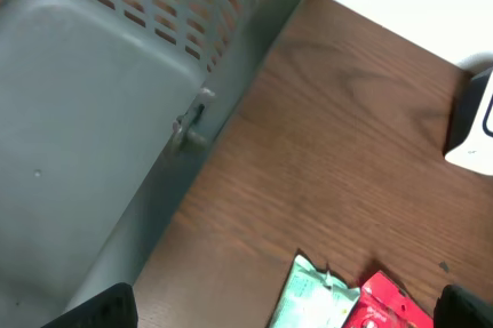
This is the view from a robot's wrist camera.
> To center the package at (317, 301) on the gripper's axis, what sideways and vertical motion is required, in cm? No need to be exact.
Right 4 cm, down 23 cm
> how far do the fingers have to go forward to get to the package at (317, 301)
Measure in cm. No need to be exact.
23 cm
